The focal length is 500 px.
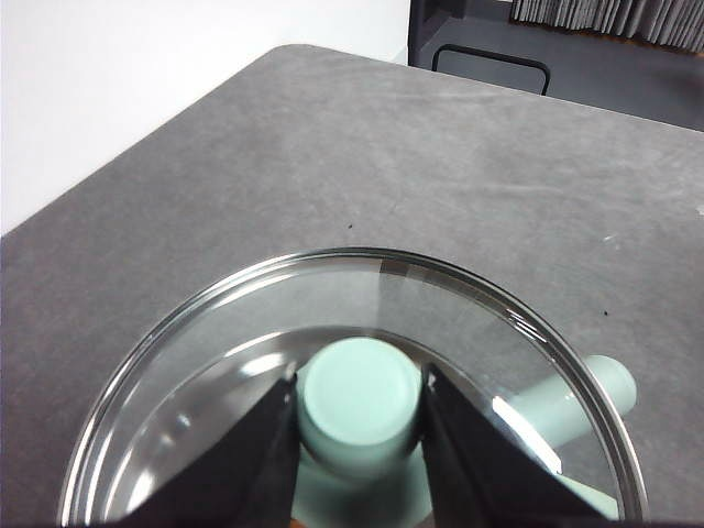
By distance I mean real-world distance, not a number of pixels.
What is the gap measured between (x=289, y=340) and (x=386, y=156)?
0.449 meters

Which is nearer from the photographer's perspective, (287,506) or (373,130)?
(287,506)

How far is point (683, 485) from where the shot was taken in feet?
1.076

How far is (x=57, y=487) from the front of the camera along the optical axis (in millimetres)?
314

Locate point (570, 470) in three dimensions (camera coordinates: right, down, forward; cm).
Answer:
(9.8, 9.7, 23.6)

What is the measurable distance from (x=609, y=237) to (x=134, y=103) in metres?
0.532

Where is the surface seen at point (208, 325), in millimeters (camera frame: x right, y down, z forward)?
(-51, 20, 167)

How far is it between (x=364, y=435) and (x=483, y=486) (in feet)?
0.106

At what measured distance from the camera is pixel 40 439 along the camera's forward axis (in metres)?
0.335

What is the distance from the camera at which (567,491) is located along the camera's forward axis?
7.2cm

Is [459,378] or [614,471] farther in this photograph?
[459,378]

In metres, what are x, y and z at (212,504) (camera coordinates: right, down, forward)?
(-0.021, 0.034, 0.071)

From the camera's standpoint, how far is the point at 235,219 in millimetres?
501

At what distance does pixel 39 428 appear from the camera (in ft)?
1.118

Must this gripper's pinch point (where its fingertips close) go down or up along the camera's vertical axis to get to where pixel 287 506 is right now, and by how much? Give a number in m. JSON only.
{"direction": "down", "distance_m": 0.023}

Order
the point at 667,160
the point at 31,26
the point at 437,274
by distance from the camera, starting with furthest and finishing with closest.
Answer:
1. the point at 667,160
2. the point at 31,26
3. the point at 437,274

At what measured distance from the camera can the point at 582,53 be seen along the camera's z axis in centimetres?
280.9

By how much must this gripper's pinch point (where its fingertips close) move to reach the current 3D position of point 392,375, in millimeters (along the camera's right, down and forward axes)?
(6, -5, -12)

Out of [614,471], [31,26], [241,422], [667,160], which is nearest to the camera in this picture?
[241,422]

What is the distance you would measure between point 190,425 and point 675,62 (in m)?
3.359

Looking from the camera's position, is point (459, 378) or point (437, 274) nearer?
point (459, 378)

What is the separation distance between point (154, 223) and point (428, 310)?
391 mm

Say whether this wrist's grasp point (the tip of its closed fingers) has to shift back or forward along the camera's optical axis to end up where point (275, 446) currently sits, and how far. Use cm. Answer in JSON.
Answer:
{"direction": "back", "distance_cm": 3.2}

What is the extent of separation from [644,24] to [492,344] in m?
3.346

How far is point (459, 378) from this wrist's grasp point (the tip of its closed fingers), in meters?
0.050

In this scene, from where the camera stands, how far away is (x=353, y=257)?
0.617 ft

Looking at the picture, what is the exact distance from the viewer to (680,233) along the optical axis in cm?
50.6
